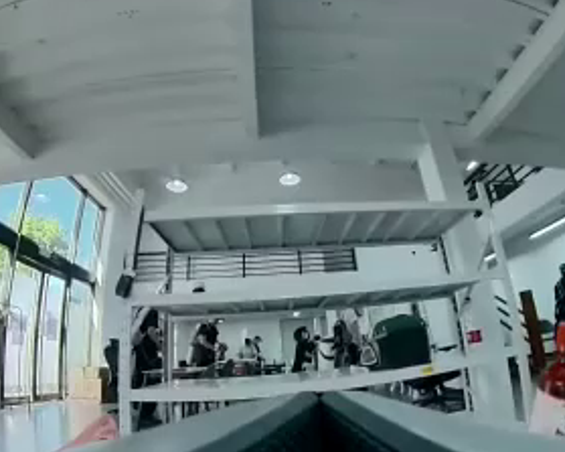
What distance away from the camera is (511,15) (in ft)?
4.44

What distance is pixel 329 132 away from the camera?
7.366 feet

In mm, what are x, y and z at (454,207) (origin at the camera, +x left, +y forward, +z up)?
(-937, 1518, 106)

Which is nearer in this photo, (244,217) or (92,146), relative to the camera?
(244,217)

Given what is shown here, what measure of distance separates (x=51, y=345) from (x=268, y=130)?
5.41 m

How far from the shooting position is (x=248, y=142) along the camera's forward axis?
7.255 ft

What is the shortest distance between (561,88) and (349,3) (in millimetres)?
1922

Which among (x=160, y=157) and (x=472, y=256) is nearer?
(x=472, y=256)

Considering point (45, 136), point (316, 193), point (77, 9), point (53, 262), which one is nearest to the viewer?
point (77, 9)

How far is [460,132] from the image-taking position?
231.4cm

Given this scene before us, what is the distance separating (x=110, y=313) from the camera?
240.02 inches

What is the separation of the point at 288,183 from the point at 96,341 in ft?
18.33

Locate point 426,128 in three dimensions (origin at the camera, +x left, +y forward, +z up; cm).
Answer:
(-114.7, 225.4, 79.9)

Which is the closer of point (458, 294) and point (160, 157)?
point (458, 294)

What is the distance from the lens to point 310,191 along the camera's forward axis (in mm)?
7413

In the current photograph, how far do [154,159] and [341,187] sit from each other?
5685 millimetres

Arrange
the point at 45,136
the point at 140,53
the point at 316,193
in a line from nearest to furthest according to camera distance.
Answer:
the point at 140,53, the point at 45,136, the point at 316,193

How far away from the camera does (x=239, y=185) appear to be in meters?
7.68

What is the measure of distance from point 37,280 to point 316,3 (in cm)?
574.6

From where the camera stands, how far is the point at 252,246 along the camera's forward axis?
1.91 meters

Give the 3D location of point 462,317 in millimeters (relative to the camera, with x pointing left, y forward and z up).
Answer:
(-1152, 1719, -587)

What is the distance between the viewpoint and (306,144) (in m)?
2.22

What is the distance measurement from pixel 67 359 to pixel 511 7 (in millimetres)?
7473
